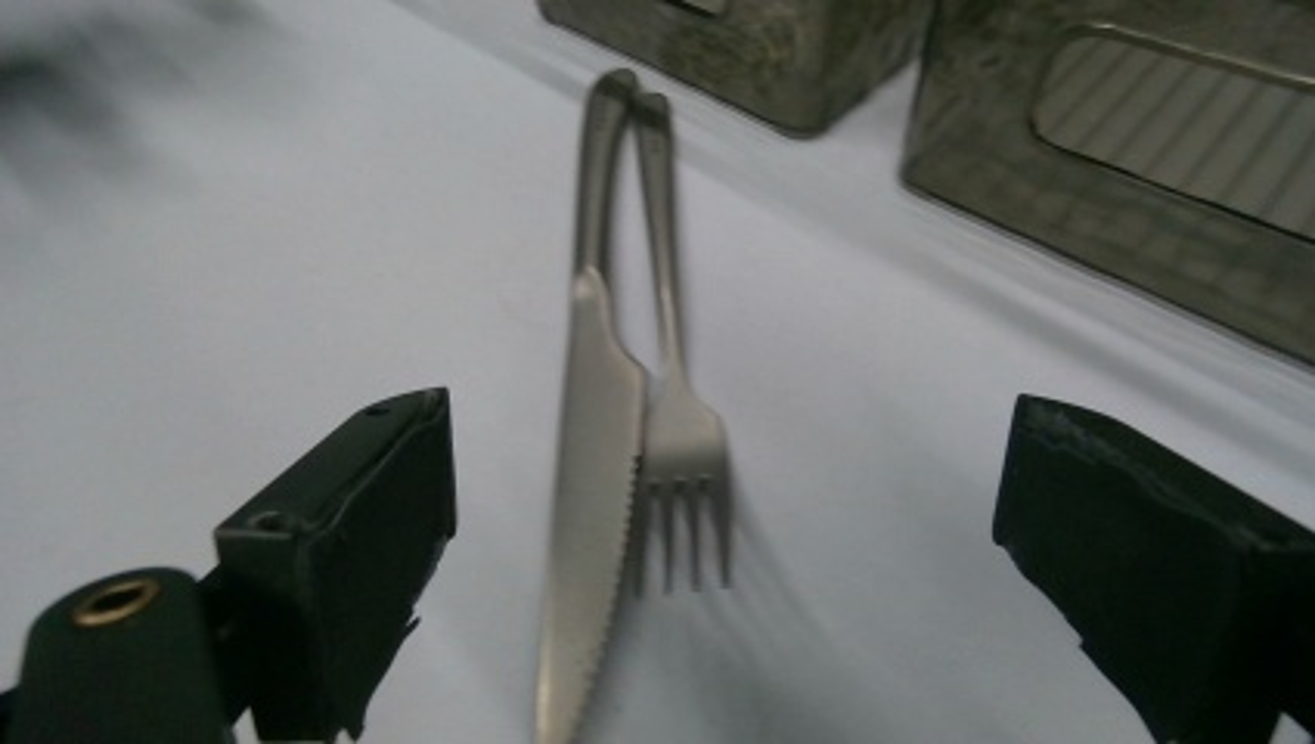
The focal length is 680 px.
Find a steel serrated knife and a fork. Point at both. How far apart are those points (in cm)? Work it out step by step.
Steel serrated knife: at (606, 376), depth ~ 17.4 cm
Fork: at (686, 454), depth ~ 16.0 cm
Offset in the image plane ~ 2.7 cm
Depth offset = 17.4 - 16.0 = 1.4 cm
Total distance = sqrt(offset in the image plane**2 + depth offset**2) = sqrt(2.7**2 + 1.4**2) = 3.0 cm
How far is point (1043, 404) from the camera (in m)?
0.086
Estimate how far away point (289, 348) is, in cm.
19.8
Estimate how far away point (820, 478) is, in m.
0.156
